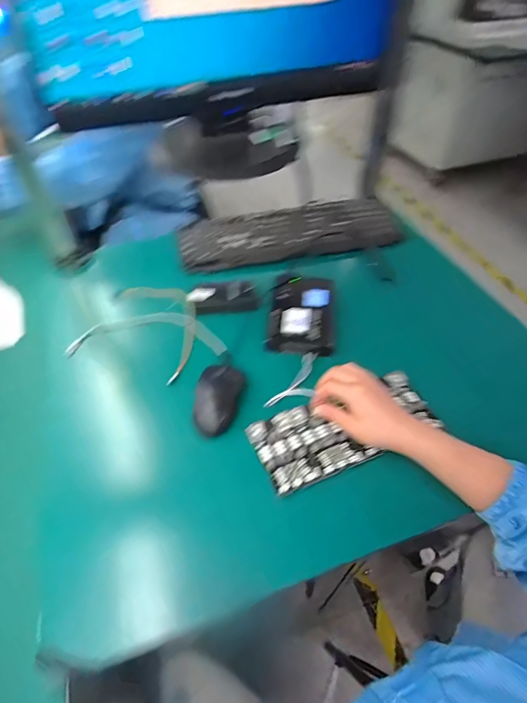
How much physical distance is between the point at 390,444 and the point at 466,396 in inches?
18.79

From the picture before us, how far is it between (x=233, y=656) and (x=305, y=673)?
176mm

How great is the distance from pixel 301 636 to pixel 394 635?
0.226 meters

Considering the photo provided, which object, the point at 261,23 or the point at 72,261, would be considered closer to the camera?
the point at 261,23

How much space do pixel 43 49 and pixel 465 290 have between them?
693mm

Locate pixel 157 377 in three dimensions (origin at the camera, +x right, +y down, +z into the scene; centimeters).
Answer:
(-17.2, 4.2, 62.6)

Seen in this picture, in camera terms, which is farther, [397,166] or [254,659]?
[397,166]

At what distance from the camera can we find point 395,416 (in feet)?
1.452

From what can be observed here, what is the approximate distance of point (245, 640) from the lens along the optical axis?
95.4 centimetres

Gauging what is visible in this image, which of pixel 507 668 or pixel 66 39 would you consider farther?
pixel 66 39

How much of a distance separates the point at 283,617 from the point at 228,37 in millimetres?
1201

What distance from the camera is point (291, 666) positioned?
0.938 m

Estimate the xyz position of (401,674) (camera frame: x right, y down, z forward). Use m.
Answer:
(0.114, 0.268, 0.325)

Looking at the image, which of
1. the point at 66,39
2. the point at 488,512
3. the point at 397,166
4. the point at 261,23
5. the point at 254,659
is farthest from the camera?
the point at 397,166

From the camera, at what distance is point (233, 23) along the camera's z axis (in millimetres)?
554

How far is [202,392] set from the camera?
509mm

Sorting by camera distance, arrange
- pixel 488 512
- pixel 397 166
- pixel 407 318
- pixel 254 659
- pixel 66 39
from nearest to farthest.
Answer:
pixel 488 512 < pixel 66 39 < pixel 407 318 < pixel 254 659 < pixel 397 166

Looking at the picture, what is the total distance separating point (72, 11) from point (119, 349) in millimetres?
426

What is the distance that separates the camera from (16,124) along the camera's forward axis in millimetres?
569

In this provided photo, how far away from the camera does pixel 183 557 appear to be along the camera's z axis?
1.954 ft

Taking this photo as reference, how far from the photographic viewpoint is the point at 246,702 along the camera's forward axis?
529 millimetres

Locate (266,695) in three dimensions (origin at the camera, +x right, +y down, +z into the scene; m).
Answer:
(0.006, 0.804, 0.907)

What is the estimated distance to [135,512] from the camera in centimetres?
60.8
